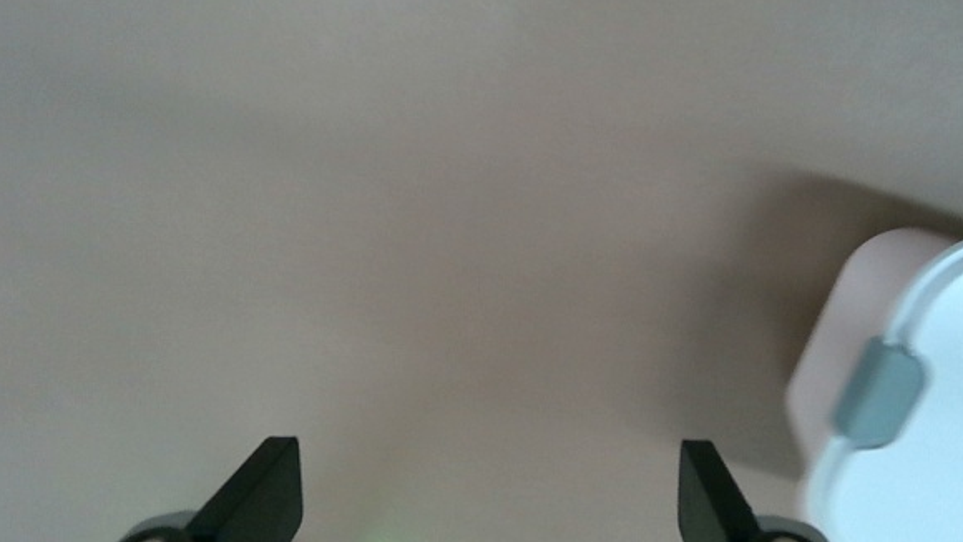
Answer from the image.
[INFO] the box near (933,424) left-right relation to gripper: right
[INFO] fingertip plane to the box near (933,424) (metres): 0.210
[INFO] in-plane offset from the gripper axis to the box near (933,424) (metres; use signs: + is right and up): (0.251, -0.072)
